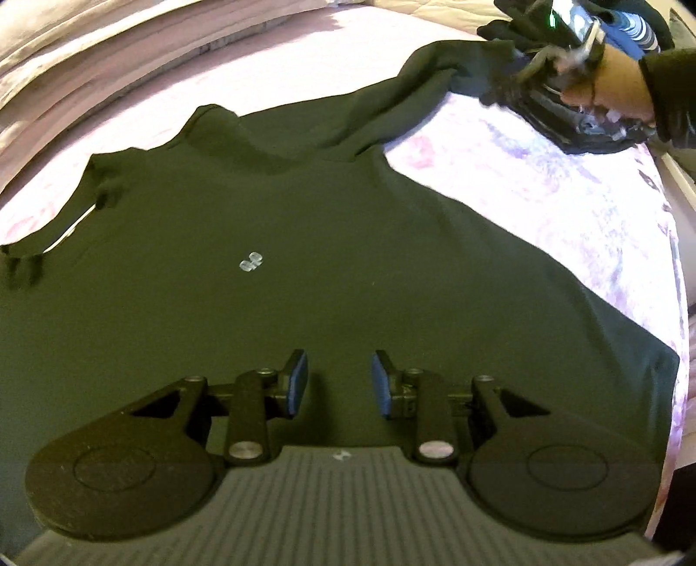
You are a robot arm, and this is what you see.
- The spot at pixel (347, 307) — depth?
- 8.3 in
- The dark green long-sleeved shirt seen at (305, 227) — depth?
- 9.3 in
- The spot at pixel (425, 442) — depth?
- 2.5 in
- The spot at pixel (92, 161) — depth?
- 9.8 in
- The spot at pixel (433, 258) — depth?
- 9.1 in
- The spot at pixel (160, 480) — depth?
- 1.8 in
